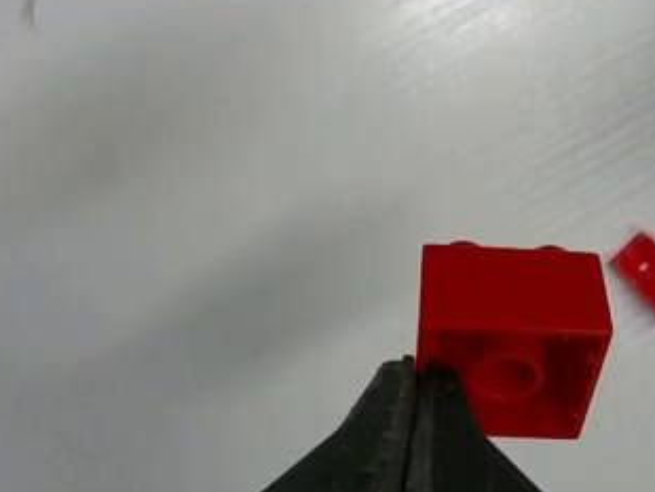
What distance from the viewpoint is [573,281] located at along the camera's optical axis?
134mm

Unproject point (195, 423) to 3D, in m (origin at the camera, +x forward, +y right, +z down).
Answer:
(0.284, -0.043, 0.059)

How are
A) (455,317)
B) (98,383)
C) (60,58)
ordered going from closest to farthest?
(455,317) < (60,58) < (98,383)

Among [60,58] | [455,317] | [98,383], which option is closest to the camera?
[455,317]

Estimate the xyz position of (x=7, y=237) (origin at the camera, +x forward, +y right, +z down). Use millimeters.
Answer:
(270, -96, -2)

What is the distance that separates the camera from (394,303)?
0.275m

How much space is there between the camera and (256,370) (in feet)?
0.918

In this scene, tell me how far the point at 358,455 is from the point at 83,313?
0.194 m

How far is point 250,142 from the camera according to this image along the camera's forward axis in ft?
0.865

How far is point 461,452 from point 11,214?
0.678ft

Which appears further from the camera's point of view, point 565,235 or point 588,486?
point 588,486

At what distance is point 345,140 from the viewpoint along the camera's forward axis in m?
0.264

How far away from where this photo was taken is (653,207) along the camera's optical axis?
0.880ft

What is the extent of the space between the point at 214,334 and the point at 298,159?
6.4cm

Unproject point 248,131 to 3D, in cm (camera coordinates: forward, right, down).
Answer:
(26.3, -2.3, -3.5)

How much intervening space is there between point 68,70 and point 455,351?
170 millimetres

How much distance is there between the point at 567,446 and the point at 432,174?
0.364 feet

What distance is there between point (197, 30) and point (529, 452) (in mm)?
179

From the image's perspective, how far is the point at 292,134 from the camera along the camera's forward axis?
263 mm

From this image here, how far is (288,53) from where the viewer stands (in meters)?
0.258

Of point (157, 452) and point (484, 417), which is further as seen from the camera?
point (157, 452)

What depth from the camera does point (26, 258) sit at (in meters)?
0.272
